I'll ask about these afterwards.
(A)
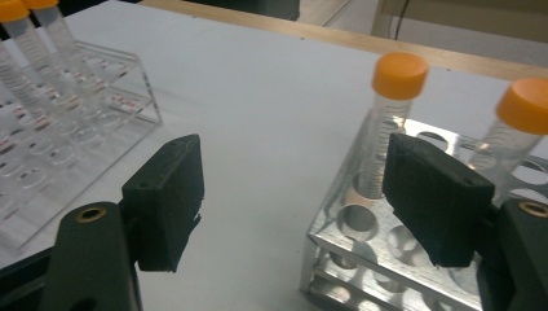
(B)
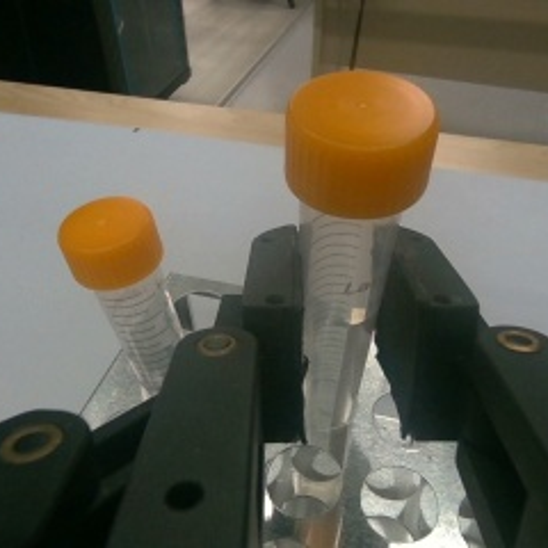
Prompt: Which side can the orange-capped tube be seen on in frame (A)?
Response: right

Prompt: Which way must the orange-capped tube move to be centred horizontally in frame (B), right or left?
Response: right

